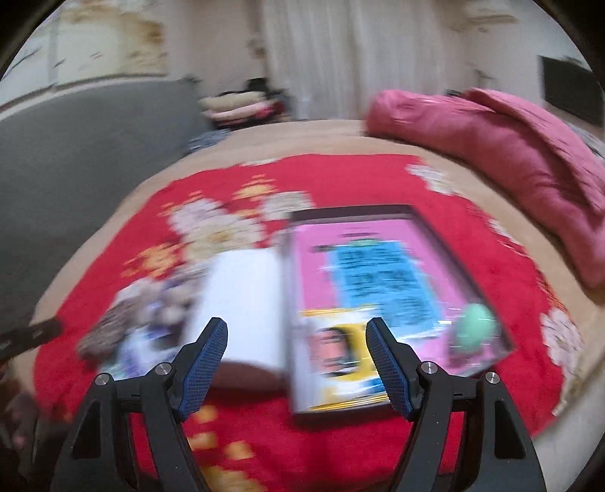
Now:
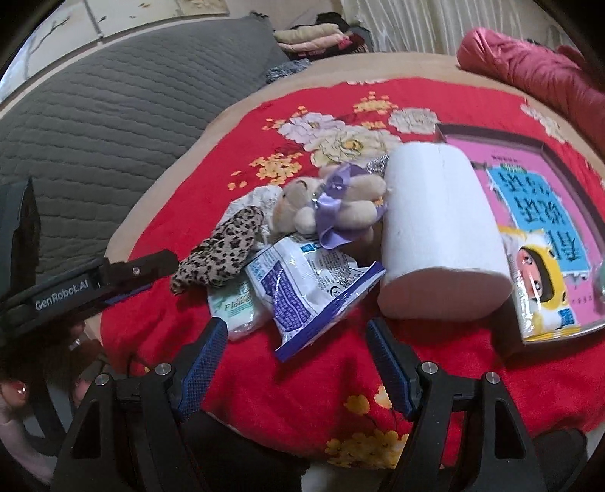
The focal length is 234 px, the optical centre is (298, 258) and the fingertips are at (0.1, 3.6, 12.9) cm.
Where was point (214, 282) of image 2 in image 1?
[101, 355]
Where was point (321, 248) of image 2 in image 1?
[159, 336]
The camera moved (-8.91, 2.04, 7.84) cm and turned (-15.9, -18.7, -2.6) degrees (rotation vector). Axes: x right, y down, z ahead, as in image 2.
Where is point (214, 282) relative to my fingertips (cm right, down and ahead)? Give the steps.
In image 1: (101, 355)
Lens distortion: too large to triangulate
Estimated depth ≈ 18.5 cm
Right of the camera ≈ -7.0 cm
Down from the camera ≈ 2.0 cm
From the fingertips = (right, down, depth) − fingertips = (-7.0, 2.0, 18.5) − (0.1, 3.6, 12.9) = (-7.1, -1.6, 5.6) cm
Between the fingers? no
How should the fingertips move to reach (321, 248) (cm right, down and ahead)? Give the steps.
In image 1: (159, 336)
Lens distortion: too large to triangulate
Estimated depth ≈ 16.1 cm
Right of the camera = (x − centre x) × depth / focal length = (321 − 298) × 16.1 / 234 = 1.6 cm
Down from the camera = (y − centre y) × depth / focal length = (248 − 258) × 16.1 / 234 = -0.7 cm
From the fingertips = (right, down, depth) − fingertips = (1.6, -0.7, 16.1) − (0.1, 3.6, 12.9) = (1.5, -4.3, 3.2) cm
Between the fingers? no
